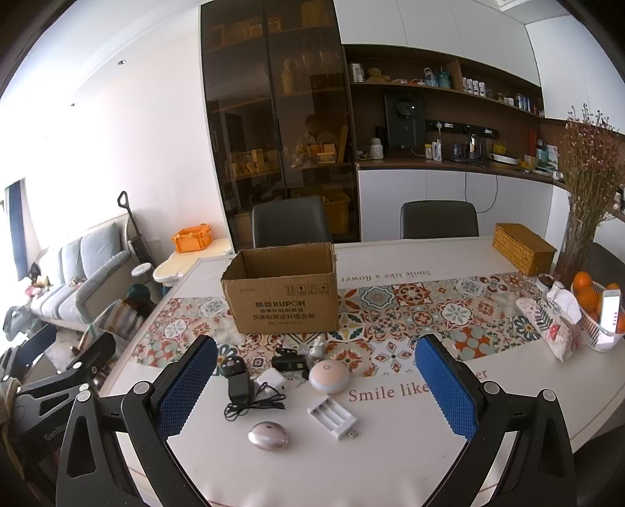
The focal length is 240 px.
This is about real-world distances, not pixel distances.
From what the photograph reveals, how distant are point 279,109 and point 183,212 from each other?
3.943 ft

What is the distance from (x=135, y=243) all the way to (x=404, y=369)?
2178 mm

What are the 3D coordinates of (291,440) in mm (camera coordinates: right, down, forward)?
(-39, 270, 308)

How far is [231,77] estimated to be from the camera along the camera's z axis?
1010 mm

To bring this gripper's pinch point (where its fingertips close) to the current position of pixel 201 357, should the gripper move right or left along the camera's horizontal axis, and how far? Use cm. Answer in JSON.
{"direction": "left", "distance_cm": 5.1}

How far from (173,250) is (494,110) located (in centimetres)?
303.7

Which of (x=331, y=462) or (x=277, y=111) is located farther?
(x=277, y=111)

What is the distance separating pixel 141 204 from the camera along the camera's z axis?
5.792ft

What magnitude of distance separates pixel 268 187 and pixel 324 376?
1276 mm

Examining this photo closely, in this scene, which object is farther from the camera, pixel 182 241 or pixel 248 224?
pixel 182 241

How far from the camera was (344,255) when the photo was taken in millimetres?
833

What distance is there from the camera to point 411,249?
2.692 ft

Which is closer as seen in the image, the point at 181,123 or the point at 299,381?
the point at 299,381

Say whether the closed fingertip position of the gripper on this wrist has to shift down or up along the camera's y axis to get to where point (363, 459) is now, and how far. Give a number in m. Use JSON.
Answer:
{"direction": "down", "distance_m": 0.244}

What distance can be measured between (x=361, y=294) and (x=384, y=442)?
0.394 meters

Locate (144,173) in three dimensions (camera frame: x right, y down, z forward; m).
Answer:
(-1.540, -0.851, 1.630)

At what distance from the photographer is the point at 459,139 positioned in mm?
1358

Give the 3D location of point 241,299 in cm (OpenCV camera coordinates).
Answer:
(-15.3, 6.3, 47.9)

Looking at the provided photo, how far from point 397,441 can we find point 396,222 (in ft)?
3.926

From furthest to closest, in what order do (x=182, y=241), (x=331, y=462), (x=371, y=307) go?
1. (x=182, y=241)
2. (x=371, y=307)
3. (x=331, y=462)

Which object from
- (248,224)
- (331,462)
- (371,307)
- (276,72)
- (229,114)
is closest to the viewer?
(331,462)

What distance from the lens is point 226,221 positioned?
1.468m

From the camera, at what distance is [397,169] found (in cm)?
116.5

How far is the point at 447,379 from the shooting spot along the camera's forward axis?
0.245 feet

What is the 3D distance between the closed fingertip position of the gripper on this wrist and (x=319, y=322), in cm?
37.9

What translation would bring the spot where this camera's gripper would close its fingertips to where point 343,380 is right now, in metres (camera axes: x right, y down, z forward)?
(0.045, 0.155, 0.250)

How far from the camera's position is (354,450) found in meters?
0.282
